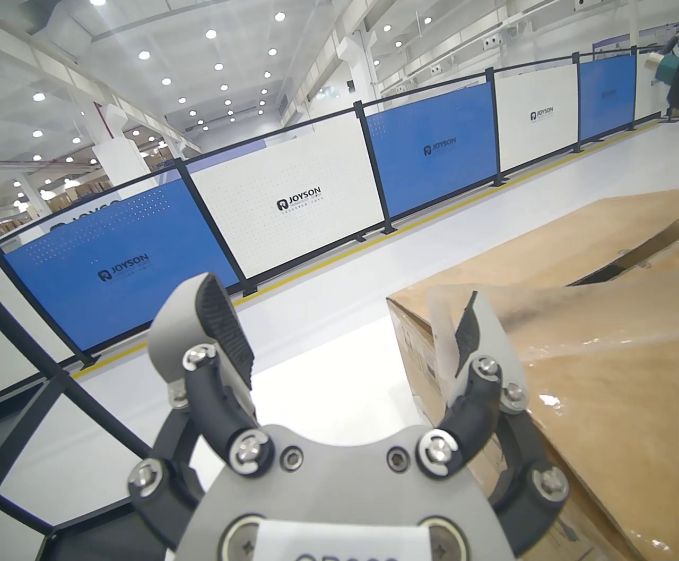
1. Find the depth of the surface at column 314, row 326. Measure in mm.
1578
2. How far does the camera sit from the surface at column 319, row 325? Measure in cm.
157.1
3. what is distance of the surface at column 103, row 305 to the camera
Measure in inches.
80.0
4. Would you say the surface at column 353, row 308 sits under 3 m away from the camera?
Yes
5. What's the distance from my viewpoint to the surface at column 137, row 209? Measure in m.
1.901
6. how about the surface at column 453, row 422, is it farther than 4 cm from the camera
Yes
